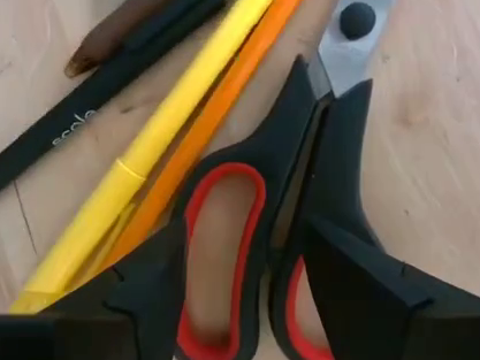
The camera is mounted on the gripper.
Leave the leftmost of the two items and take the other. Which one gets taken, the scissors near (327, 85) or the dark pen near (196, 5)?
The scissors

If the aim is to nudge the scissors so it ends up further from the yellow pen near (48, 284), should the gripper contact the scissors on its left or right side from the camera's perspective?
Left

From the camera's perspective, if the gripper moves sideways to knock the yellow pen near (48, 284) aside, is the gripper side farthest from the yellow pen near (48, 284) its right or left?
Right

